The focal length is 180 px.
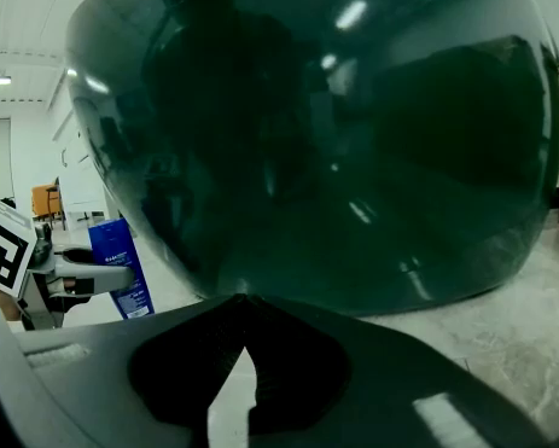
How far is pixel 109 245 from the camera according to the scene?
0.166 meters

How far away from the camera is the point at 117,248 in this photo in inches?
6.73

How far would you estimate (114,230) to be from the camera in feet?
0.550

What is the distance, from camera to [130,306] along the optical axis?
0.593 feet

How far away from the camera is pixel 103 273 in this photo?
0.141 metres

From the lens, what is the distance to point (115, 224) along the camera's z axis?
16.9cm

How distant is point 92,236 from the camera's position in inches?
6.39
